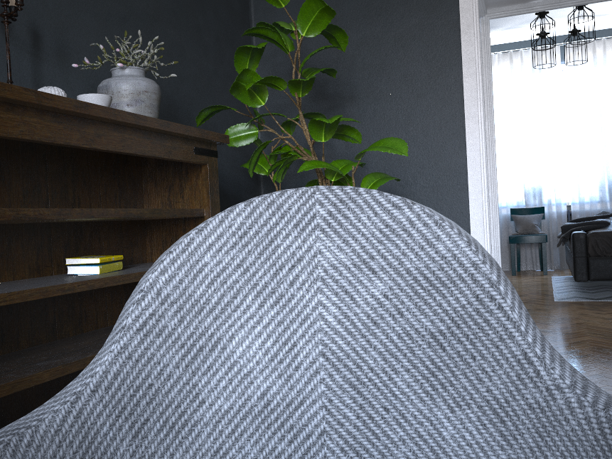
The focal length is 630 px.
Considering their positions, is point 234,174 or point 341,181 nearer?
point 341,181

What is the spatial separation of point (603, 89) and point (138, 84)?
22.3 feet

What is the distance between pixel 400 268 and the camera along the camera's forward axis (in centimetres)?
78

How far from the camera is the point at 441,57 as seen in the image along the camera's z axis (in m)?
3.79

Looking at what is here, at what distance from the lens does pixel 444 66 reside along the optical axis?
3.79 meters

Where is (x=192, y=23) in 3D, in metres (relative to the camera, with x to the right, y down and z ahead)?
(-0.63, -1.15, 3.50)

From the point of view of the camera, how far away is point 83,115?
77.2 inches

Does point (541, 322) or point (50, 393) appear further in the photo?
point (541, 322)

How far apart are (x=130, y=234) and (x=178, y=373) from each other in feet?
7.08

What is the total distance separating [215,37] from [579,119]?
18.0ft

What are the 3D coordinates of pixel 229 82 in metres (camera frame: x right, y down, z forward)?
(-0.47, -0.90, 3.89)

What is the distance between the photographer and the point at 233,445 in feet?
2.55

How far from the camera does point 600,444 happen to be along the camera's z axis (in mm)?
571

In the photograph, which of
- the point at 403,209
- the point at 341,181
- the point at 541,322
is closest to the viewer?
the point at 403,209

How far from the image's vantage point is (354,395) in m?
0.79

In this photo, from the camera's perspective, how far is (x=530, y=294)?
5694 mm

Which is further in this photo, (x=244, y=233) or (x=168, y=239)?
(x=168, y=239)

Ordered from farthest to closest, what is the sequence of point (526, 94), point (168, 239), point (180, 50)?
point (526, 94) > point (180, 50) > point (168, 239)

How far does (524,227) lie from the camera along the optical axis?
7.61 m

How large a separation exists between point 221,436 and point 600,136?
7847 millimetres

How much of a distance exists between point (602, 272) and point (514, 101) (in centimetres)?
345

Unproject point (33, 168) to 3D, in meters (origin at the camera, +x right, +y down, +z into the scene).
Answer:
(-0.99, -0.22, 2.30)

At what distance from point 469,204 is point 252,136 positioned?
1.42 metres
